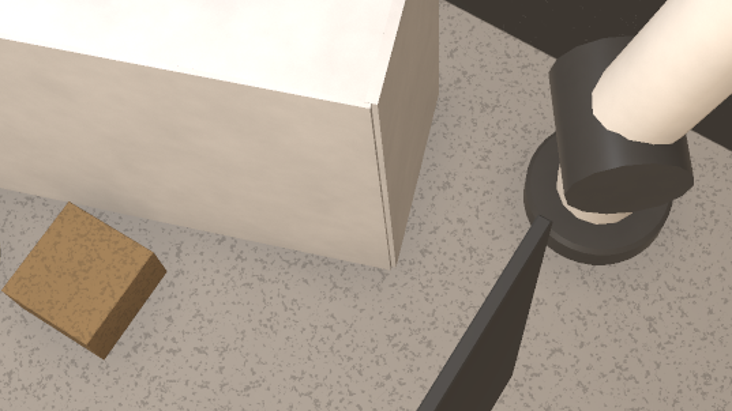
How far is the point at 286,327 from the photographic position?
0.981 metres

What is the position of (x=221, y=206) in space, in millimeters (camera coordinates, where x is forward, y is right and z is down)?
(943, -122, 1)

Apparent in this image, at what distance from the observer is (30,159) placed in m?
0.951

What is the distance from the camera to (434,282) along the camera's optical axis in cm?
98.8

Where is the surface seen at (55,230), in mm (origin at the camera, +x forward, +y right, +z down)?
(970, -270, 22)

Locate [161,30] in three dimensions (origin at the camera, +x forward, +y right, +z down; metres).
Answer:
(0.730, -0.133, -0.114)

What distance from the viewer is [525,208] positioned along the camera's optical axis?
1000mm

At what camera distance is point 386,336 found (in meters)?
0.972

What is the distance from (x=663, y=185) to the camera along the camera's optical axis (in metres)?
0.846

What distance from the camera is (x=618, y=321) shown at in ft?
3.163

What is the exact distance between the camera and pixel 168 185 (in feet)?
3.043

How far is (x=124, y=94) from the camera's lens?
772 millimetres
